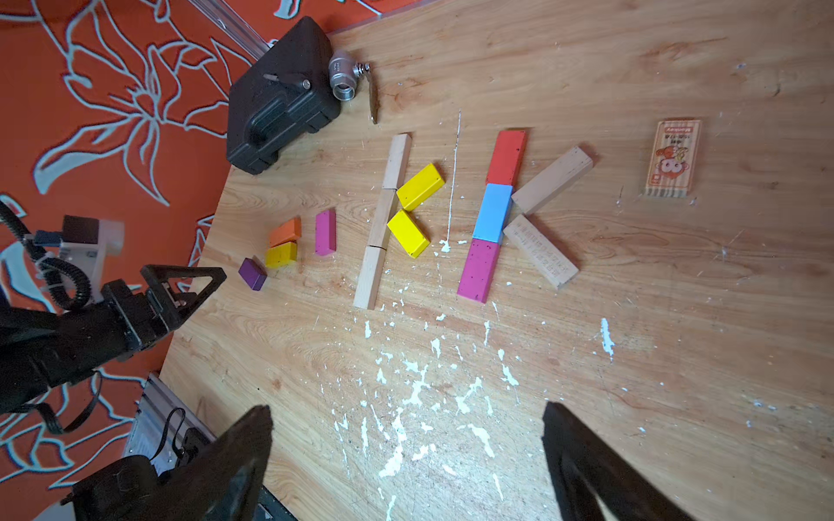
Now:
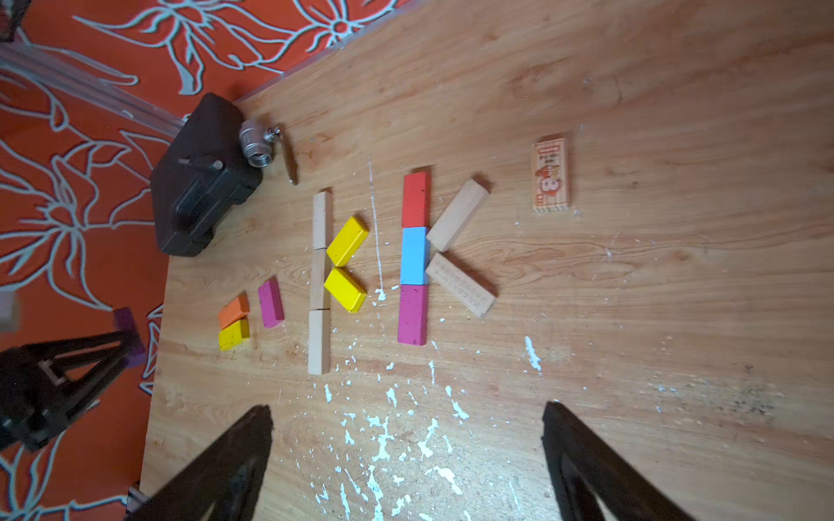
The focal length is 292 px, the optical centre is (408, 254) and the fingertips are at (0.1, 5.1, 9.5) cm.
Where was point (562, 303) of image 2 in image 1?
[654, 293]
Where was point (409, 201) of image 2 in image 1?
[499, 159]
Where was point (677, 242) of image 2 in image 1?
[815, 255]
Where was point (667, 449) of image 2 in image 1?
[749, 467]
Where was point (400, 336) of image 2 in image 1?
[460, 289]
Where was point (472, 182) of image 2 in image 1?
[578, 150]
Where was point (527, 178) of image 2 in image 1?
[640, 157]
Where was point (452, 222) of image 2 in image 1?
[545, 187]
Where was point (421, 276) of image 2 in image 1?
[497, 235]
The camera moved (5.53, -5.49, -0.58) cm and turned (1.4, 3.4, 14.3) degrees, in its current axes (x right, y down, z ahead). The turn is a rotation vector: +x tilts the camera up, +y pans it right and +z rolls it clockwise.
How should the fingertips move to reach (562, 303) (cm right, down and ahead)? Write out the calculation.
In image 1: (654, 293)
Lens distortion: small
With the camera's turn undone = (654, 293) rotated by (-1.4, -3.4, -14.3) degrees = (629, 241)
Shift in x = 629 - 562 = 67 px
Pixels from centre = 629 - 408 = 221 px
Depth = (focal length × move right - pixels from centre × move ahead) / shift = (292 × 5.53 - 221 × (-0.58)) / 67 = (1614.76 - (-128.18)) / 67 = 1742.94 / 67 = 26.0 cm
Right of the camera ≈ 13.8 cm
Down from the camera ≈ 4.1 cm
Offset = (right, down, depth) - fingertips = (13.8, 4.1, 26.0) - (0.1, 5.1, 9.5) = (13.7, -1.0, 16.5) cm
Between the fingers? no
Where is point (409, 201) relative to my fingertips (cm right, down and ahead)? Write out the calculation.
In image 1: (499, 159)
Lens distortion: small
With the camera's turn undone = (499, 159) rotated by (-1.4, -3.4, -14.3) degrees = (455, 151)
Shift in y = 151 - 201 = -50 px
Pixels from centre = 151 - 254 = -103 px
Depth = (focal length × move down - pixels from centre × move ahead) / shift = (292 × (-5.49) - (-103) × (-0.58)) / (-50) = (-1603.08 - 59.74) / (-50) = -1662.82 / (-50) = 33.3 cm
Right of the camera ≈ 0.2 cm
Down from the camera ≈ -5.6 cm
Offset = (right, down, depth) - fingertips = (0.2, -5.6, 33.3) - (0.1, 5.1, 9.5) = (0.1, -10.7, 23.8) cm
Between the fingers? no
